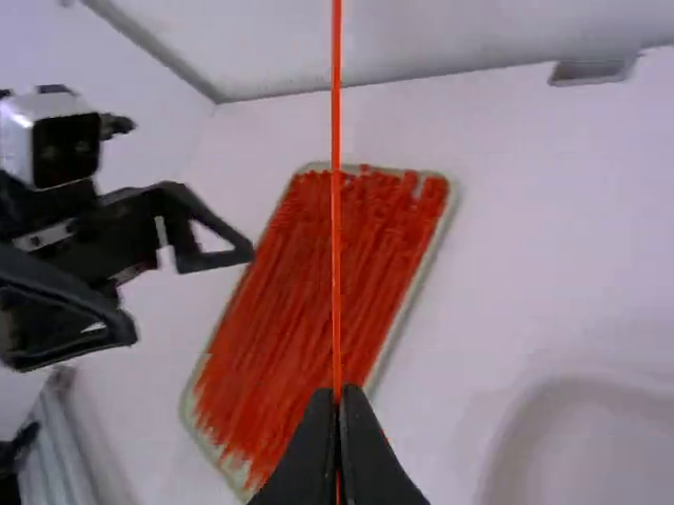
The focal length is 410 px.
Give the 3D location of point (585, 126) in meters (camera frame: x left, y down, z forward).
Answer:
(-0.207, -0.109, 0.343)

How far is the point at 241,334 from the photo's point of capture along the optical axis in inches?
20.14

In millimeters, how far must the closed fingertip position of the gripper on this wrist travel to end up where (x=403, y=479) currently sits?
39

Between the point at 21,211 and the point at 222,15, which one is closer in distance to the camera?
the point at 21,211

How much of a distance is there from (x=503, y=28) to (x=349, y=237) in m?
0.26

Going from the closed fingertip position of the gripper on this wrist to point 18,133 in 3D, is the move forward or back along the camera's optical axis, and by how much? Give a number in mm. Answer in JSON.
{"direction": "forward", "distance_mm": 107}

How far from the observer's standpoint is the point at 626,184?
0.30 metres

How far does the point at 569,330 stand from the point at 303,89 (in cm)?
58.4

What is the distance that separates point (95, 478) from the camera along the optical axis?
58.6 cm

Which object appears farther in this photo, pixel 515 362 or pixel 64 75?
pixel 64 75

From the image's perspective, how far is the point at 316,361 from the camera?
409mm

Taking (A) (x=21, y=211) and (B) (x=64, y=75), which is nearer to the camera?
(A) (x=21, y=211)

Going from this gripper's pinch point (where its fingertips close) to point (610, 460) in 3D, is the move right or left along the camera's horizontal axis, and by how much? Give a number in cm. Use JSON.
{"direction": "right", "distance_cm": 16.1}

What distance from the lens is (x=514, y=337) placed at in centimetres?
31.1

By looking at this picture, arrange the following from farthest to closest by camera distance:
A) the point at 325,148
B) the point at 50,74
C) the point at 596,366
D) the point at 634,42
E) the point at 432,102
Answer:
the point at 50,74 → the point at 325,148 → the point at 432,102 → the point at 634,42 → the point at 596,366

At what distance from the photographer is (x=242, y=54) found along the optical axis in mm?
691

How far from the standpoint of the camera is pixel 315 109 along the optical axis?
63.0cm

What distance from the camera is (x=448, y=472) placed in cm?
30.2

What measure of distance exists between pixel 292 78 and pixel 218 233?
501mm

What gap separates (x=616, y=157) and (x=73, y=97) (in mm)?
371

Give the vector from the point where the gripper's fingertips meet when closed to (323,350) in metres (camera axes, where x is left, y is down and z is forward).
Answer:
(0.015, 0.058, 0.314)

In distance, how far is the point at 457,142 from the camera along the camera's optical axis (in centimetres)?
42.5

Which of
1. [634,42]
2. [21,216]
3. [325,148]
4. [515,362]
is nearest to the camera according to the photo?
[21,216]

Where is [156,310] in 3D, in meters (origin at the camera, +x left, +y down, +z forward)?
(0.306, 0.090, 0.691)

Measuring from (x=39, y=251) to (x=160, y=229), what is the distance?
0.08 meters

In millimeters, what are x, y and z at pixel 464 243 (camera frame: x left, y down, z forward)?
(-114, -12, 371)

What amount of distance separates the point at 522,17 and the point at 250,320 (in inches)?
17.08
